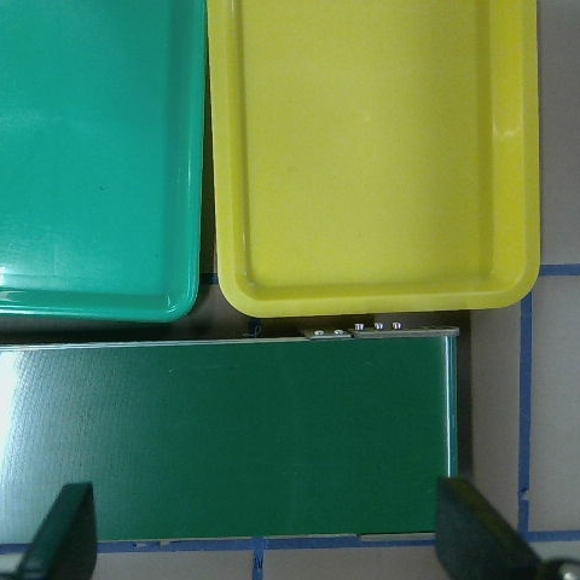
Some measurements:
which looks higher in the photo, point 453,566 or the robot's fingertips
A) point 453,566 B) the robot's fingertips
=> B) the robot's fingertips
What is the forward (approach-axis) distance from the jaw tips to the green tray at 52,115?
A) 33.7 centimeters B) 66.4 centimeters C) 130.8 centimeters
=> A) 33.7 centimeters
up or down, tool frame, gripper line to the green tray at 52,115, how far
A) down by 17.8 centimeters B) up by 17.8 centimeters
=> B) up by 17.8 centimeters
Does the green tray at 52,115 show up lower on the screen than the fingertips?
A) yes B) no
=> B) no
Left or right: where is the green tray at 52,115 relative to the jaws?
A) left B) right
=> A) left
